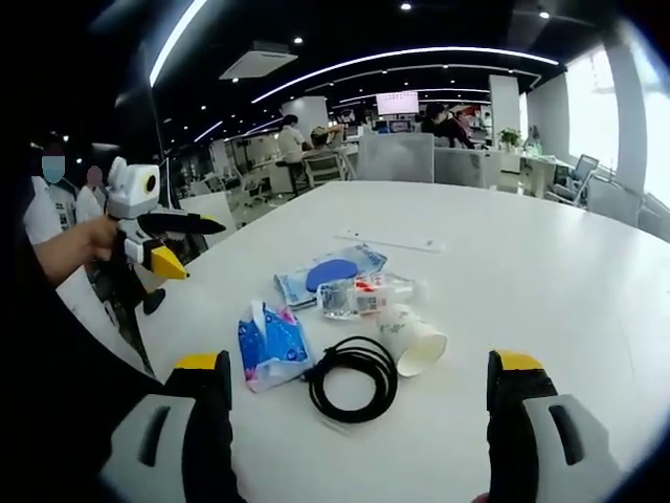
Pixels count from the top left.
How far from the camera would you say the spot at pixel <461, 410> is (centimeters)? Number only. 20.0
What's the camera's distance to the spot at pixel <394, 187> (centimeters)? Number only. 101.4
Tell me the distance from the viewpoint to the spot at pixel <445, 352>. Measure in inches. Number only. 11.0
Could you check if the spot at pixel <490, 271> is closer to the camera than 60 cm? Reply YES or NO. YES.
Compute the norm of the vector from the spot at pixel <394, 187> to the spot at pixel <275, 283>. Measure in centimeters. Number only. 75.9
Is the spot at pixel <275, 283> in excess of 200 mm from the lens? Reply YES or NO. YES.
